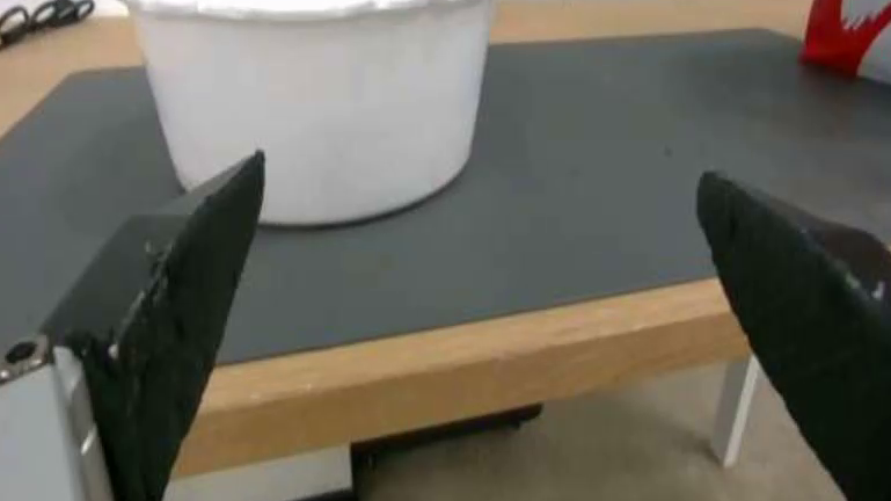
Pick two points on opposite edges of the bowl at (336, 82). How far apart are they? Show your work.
True size ≈ 18.4 cm
Endpoints: (154, 93), (482, 74)
Size in the image = √((482 − 154)² + (93 − 74)²) = 329 px
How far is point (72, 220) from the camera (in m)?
0.31
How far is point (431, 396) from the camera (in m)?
0.24
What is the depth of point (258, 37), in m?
0.26
